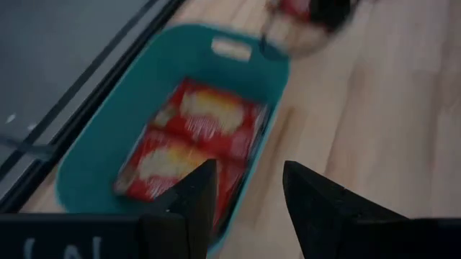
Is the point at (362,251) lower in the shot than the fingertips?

yes

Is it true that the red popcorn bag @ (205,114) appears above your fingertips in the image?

yes

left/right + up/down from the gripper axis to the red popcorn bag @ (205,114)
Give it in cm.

left by 5 cm / down by 4 cm

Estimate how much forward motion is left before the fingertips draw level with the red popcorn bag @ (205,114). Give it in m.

0.24 m

